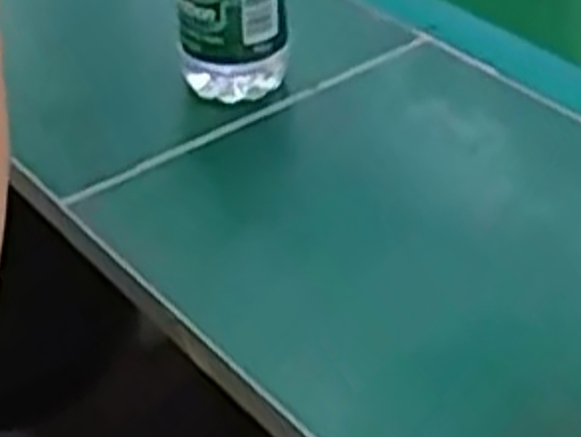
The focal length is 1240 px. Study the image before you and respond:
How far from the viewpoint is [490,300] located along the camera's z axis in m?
0.591

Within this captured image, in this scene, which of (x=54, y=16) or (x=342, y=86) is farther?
(x=54, y=16)

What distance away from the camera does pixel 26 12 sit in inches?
42.83

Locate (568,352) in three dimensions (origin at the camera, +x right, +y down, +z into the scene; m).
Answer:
(0.125, 0.060, 0.567)

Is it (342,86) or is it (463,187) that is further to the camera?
(342,86)

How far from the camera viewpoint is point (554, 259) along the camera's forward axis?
1.924 ft

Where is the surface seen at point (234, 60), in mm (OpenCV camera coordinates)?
(-30, -86, 673)

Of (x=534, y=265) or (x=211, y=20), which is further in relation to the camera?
(x=211, y=20)

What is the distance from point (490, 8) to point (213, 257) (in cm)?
92.5

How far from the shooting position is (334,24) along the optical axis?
736 millimetres

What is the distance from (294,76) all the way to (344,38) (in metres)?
0.059

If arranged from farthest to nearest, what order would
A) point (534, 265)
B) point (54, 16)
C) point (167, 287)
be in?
point (54, 16)
point (167, 287)
point (534, 265)

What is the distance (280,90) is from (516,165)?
15.6 centimetres

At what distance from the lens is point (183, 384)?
790 mm

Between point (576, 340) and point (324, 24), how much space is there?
0.254 metres

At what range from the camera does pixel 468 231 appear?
61.6 centimetres

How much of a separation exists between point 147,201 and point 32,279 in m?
0.135

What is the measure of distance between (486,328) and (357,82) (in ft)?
0.598

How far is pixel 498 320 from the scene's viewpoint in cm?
58.6

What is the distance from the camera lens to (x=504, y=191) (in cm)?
61.3

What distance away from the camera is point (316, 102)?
0.698 m

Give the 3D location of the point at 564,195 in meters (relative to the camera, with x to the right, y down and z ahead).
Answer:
(0.131, -0.011, 0.600)

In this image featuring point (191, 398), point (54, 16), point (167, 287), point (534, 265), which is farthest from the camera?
point (54, 16)
